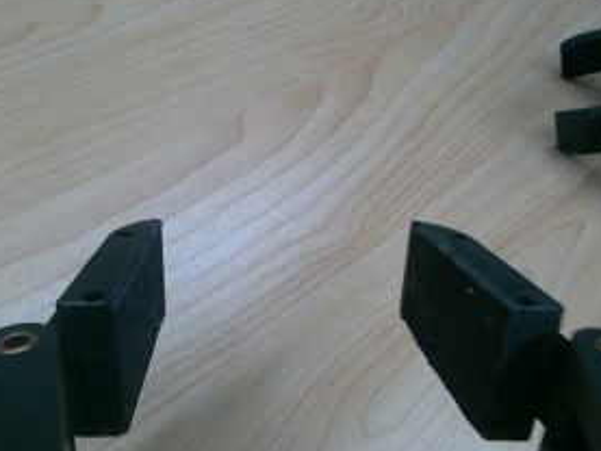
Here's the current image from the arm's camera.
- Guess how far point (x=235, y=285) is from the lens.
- about 165 millimeters
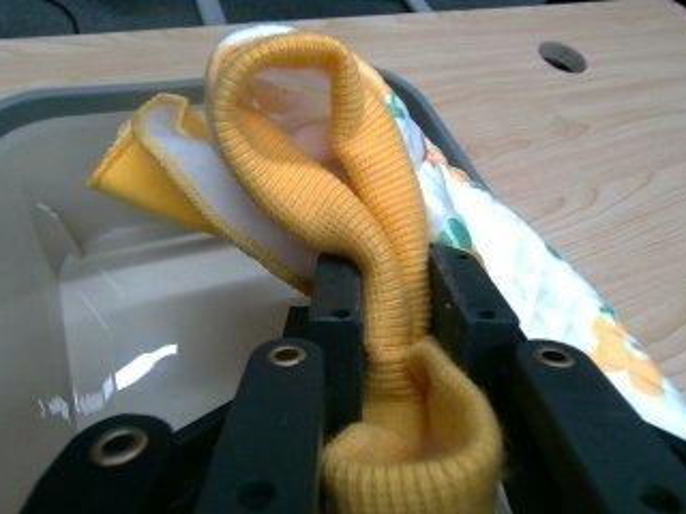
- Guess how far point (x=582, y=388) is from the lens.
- about 63 millimeters
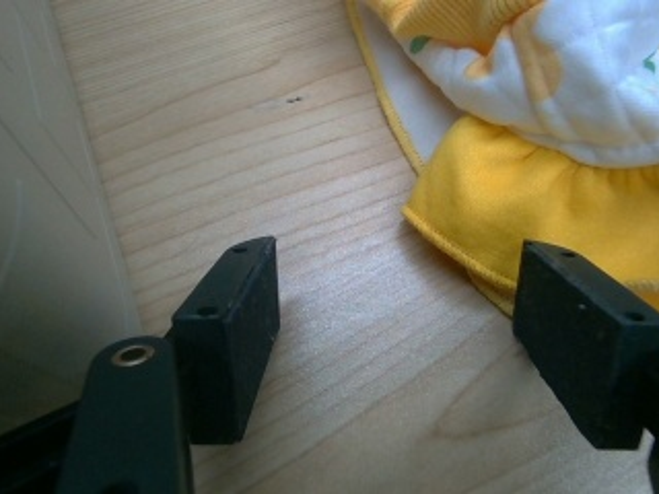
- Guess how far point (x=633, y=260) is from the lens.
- about 96 millimeters
